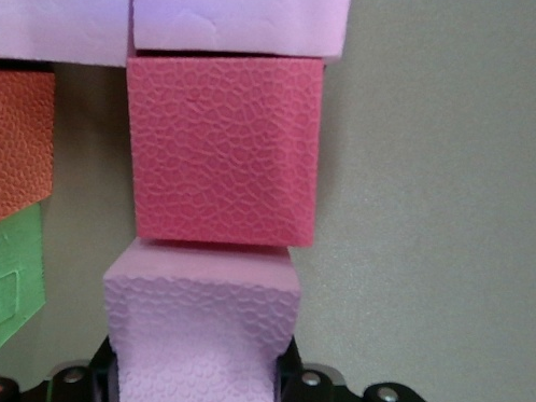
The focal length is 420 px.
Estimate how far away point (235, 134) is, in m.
0.129
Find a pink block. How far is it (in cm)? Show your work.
Location: (200, 355)
Edges: (111, 344), (288, 344)
Span in pixels = 288 - 111 = 177 px
Physical span ≈ 5.7 cm
Depth = focal length × physical span / span in pixels = 420 × 5.7 / 177 = 13.5 cm
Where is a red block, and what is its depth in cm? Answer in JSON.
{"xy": [224, 150], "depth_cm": 13.1}
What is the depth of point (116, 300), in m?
0.133
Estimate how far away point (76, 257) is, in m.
0.213
